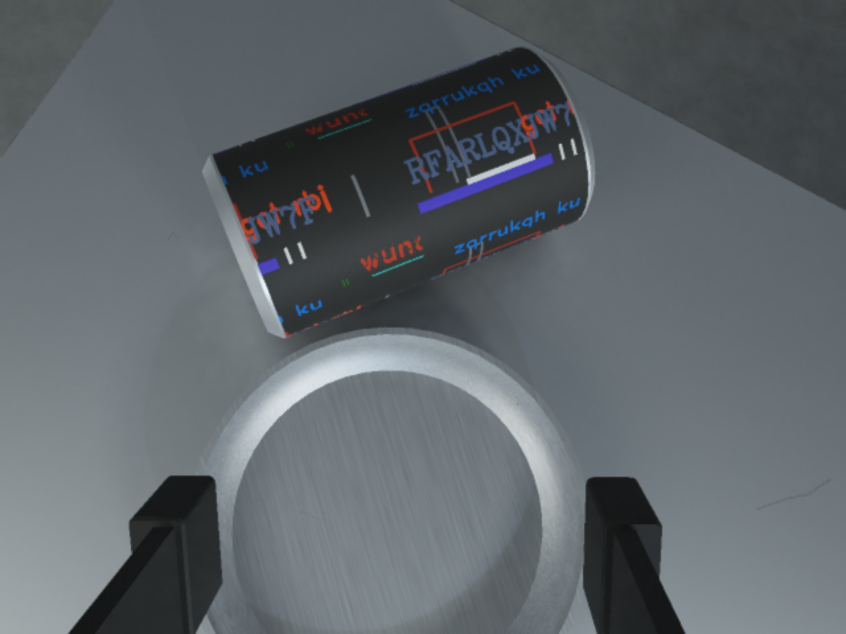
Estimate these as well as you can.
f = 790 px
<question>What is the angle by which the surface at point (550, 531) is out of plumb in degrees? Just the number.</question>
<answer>54</answer>
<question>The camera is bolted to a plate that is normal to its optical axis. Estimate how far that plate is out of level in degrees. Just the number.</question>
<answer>13</answer>
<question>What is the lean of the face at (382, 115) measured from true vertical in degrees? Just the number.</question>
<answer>60</answer>
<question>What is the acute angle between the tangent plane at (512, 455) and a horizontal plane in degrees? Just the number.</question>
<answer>0</answer>
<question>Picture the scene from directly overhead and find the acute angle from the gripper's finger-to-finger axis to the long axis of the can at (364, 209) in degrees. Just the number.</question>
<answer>24</answer>
